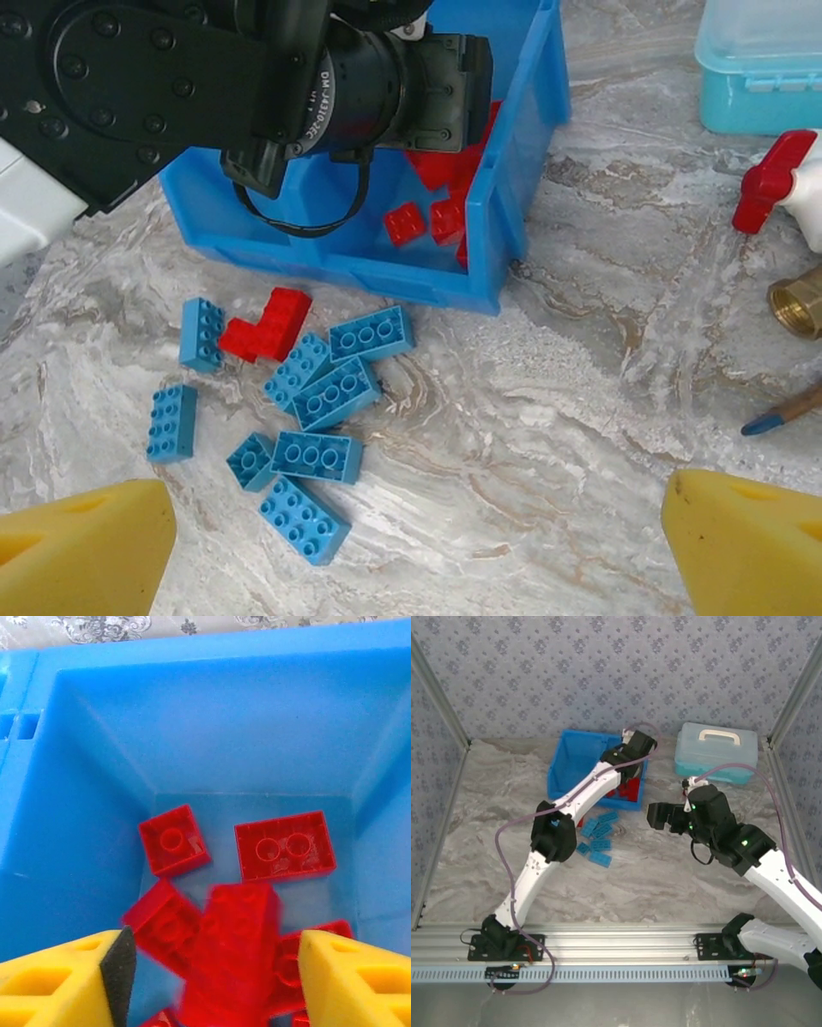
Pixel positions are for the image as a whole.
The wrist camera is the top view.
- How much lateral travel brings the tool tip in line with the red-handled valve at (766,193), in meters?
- 0.221 meters to the right.
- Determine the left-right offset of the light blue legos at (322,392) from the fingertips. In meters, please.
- 0.071 meters to the left.
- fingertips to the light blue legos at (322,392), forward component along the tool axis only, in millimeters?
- 262 millimeters.
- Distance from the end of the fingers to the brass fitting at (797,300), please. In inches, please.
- 12.3 inches.
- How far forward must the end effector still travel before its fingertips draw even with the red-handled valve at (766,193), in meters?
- 0.240 meters.
